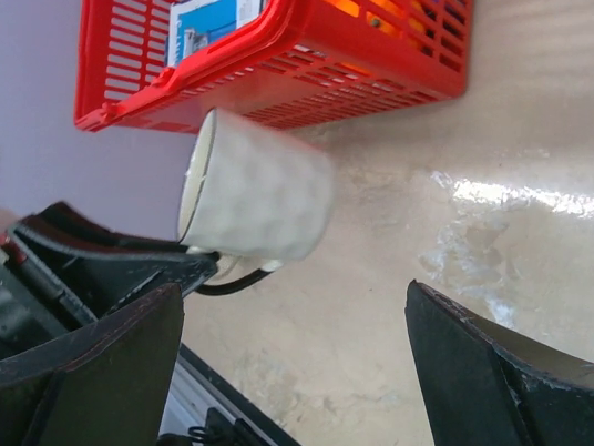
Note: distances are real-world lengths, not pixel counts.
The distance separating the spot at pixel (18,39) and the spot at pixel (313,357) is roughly 0.600m.
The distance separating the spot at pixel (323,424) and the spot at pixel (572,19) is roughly 0.468m.
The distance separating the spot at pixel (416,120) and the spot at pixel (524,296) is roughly 0.201m.
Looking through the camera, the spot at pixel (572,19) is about 0.340m away.
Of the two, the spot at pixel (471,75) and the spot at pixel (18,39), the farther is the spot at pixel (18,39).
